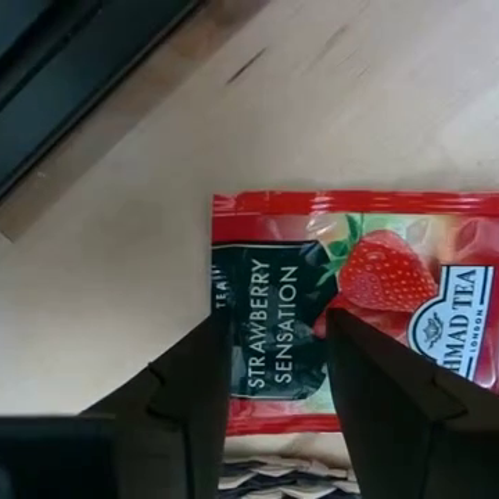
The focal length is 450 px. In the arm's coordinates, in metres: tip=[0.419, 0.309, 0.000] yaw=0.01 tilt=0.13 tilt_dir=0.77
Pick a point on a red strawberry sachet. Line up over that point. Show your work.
Red strawberry sachet: at (376, 300)
Where the gripper would land: (280, 332)
Error right in the picture ≈ 0.020 m
Error up in the picture ≈ 0.011 m
Picture right, in the arm's axes = (cos(yaw), sin(yaw)) = (cos(0.01), sin(0.01)) = (1.000, 0.010)
Picture up, in the arm's axes = (-sin(yaw), cos(yaw)) = (-0.010, 1.000)
Move = error right × picture right + error up × picture up = 0.020 × (1.000, 0.010) + 0.011 × (-0.010, 1.000) = (0.020, 0.011) m
Target = tip + move = (0.419, 0.309) + (0.020, 0.011) = (0.439, 0.320) m
Distance to move = √(0.020² + 0.011²) = 0.023 m
Lined up before the move (within 0.02 m)? 0.023 ≥ 0.02, so no
